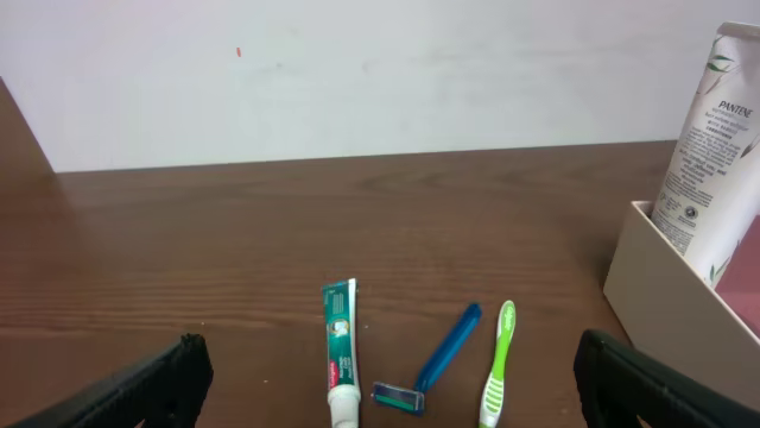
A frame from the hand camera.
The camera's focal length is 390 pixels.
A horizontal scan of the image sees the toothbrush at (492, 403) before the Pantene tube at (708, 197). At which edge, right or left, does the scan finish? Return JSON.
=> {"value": "right"}
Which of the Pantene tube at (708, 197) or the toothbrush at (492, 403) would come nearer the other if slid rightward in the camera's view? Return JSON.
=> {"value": "the toothbrush"}
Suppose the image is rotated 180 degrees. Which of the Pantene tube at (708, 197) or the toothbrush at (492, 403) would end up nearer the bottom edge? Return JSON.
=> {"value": "the Pantene tube"}
